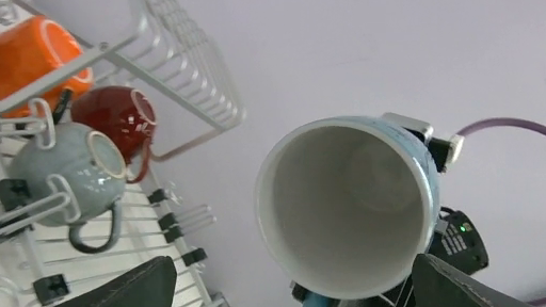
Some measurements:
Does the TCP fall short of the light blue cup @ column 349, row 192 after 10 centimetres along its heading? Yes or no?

No

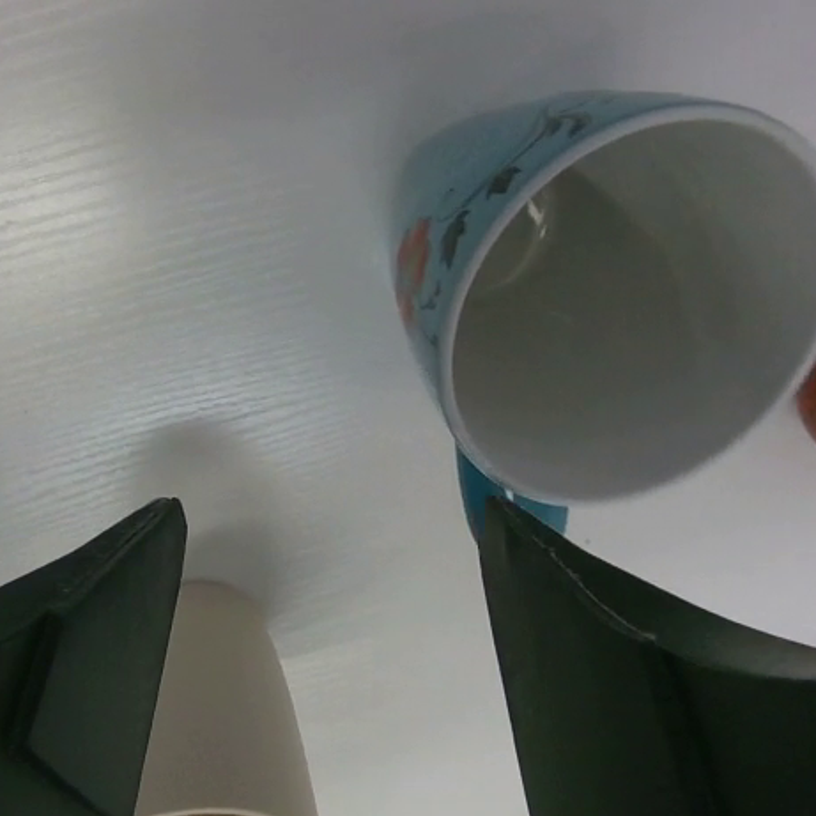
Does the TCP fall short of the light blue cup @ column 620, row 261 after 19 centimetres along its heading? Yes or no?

No

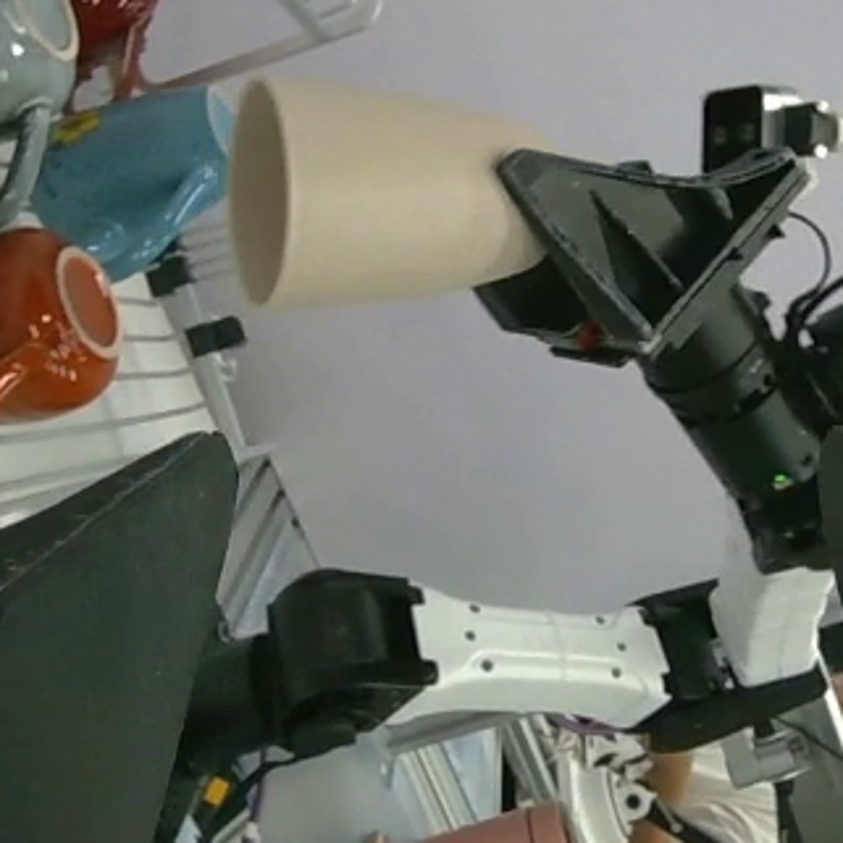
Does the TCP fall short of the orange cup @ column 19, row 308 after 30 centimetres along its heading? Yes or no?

No

